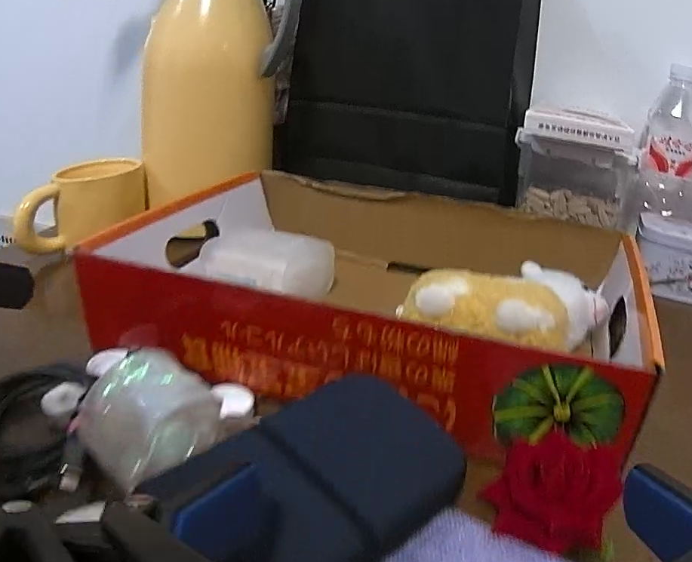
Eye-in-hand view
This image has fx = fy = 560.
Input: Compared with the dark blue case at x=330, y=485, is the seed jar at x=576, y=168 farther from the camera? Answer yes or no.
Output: yes
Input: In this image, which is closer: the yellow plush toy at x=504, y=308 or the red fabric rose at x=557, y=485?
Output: the red fabric rose
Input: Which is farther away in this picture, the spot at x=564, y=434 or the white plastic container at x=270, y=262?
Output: the white plastic container at x=270, y=262
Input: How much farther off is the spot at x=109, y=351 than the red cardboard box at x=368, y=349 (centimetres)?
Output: approximately 7 cm
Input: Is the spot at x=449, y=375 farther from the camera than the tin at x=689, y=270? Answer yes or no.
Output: no
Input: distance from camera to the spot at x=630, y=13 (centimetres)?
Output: approximately 51 cm
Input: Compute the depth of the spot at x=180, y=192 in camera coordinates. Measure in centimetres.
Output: approximately 52 cm
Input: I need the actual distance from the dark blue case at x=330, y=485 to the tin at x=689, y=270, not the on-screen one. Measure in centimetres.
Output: approximately 42 cm
